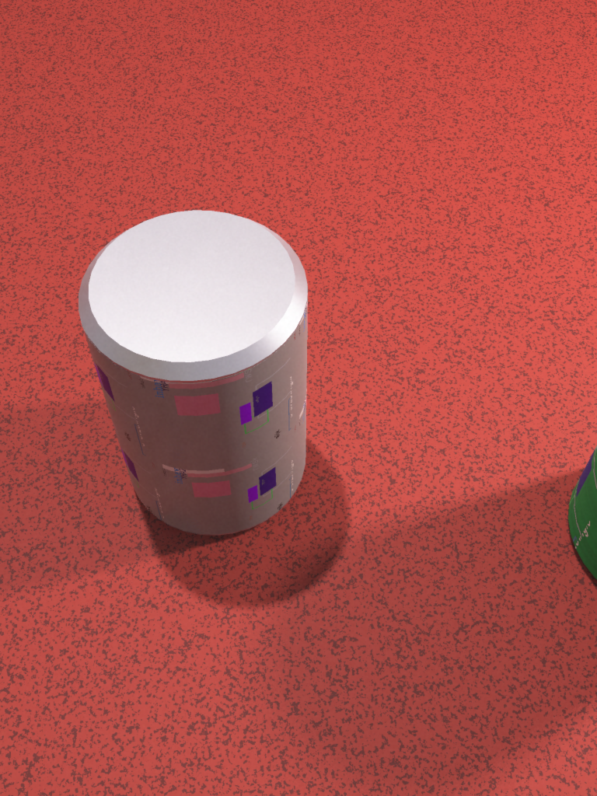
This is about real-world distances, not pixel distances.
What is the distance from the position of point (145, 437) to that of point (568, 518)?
17.1 cm

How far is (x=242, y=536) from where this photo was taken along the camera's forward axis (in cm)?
34.5

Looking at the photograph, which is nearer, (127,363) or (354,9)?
(127,363)

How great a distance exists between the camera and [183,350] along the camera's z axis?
0.850 feet

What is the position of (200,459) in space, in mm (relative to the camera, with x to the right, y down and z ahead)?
(-34, 21, 294)

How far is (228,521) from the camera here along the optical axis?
1.091ft

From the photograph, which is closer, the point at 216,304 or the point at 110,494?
the point at 216,304

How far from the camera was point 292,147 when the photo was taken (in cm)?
48.5

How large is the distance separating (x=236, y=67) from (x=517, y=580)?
1.176ft

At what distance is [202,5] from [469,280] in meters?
0.288

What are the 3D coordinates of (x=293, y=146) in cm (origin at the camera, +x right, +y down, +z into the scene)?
(-0.3, -14.2, 48.6)

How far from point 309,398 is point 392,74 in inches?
9.79

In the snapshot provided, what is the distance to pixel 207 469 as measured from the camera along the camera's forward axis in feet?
0.982

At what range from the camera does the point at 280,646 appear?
319 mm

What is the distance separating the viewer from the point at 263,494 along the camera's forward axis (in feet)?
1.070

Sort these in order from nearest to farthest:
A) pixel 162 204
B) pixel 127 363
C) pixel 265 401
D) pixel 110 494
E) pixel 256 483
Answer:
pixel 127 363 → pixel 265 401 → pixel 256 483 → pixel 110 494 → pixel 162 204

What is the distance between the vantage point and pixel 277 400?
0.286 metres
